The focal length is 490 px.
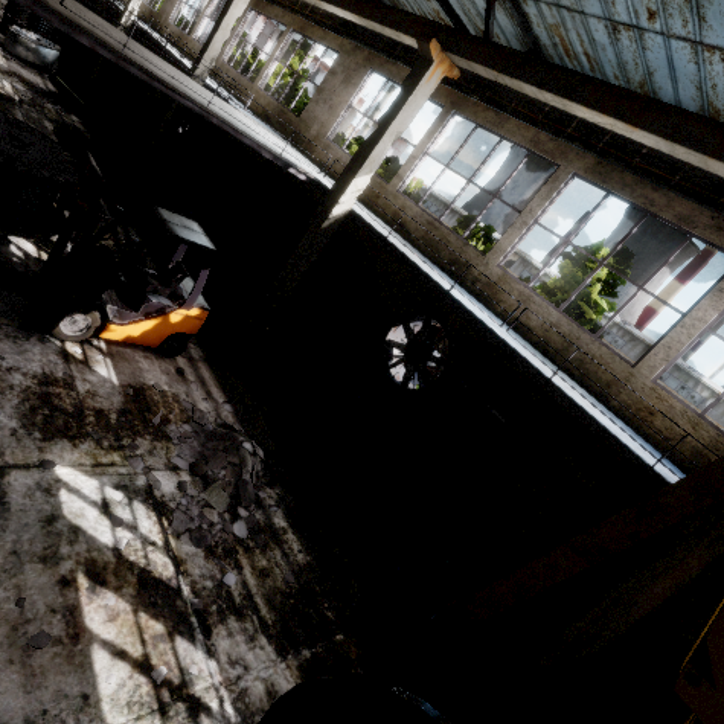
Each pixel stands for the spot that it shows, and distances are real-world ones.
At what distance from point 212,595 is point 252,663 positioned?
2.83ft

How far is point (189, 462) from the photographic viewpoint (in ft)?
24.3

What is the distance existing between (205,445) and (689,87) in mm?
10725

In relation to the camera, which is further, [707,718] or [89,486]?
[89,486]

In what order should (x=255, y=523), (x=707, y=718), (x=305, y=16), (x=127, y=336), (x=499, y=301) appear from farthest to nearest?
1. (x=305, y=16)
2. (x=499, y=301)
3. (x=127, y=336)
4. (x=255, y=523)
5. (x=707, y=718)

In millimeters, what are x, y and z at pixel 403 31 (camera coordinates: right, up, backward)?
(913, 7501, -10546)

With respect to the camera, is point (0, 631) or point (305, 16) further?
point (305, 16)

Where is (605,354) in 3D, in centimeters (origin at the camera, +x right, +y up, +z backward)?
(484, 19, -1012)

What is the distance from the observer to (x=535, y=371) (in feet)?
27.5

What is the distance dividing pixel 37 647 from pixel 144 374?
4.66 metres

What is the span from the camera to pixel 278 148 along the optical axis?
12282 mm

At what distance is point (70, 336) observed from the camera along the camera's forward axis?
7655 millimetres

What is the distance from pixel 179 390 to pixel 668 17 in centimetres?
1014

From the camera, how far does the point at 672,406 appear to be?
9.36 metres

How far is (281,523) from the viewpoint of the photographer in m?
7.72

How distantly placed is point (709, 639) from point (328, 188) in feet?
39.1

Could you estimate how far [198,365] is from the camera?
9.68m

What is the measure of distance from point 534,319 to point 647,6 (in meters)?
5.86

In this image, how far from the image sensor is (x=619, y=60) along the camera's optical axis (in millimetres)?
9585

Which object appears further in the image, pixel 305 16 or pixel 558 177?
pixel 305 16

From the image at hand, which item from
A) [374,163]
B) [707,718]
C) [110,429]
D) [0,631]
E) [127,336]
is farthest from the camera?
[374,163]

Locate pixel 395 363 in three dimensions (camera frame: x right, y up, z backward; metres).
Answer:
(0.85, 0.00, -13.15)

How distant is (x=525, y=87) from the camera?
28.8ft
